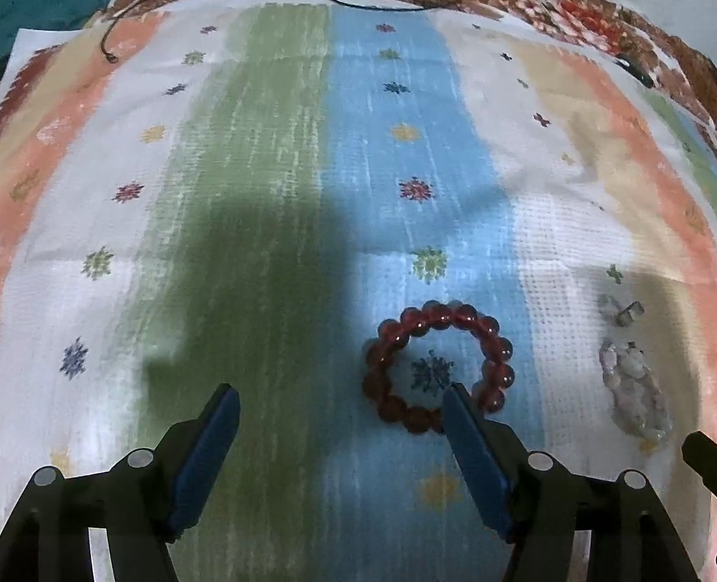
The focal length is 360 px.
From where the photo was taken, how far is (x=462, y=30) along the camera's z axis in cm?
34.1

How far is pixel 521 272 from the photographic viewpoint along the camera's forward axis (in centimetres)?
19.3

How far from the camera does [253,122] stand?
228 millimetres

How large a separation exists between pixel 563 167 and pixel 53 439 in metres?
0.39

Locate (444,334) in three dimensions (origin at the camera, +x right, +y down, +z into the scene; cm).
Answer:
(4.3, 2.2, 17.4)

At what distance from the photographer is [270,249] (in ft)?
0.60

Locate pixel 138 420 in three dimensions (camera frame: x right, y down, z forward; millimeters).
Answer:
(-102, 60, 135)

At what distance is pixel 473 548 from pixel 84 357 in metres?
0.22

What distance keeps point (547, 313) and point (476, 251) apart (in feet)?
0.18

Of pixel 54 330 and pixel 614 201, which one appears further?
pixel 614 201

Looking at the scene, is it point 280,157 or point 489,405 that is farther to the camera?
point 280,157

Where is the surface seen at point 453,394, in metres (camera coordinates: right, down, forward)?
(0.030, 0.032, 0.107)

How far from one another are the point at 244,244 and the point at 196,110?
14.1 cm

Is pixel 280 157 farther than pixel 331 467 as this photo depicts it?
Yes

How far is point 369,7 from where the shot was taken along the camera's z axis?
0.35 m

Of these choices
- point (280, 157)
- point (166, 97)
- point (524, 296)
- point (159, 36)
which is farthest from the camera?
point (159, 36)

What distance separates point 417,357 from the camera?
0.552 ft

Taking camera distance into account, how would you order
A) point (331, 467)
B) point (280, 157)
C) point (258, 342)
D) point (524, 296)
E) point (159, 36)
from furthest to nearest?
point (159, 36), point (280, 157), point (524, 296), point (258, 342), point (331, 467)

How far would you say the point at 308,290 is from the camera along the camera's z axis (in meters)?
0.18

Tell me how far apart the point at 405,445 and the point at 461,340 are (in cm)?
5.9

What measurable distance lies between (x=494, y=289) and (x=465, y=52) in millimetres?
286

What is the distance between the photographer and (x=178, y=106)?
23.2cm

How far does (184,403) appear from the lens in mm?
142
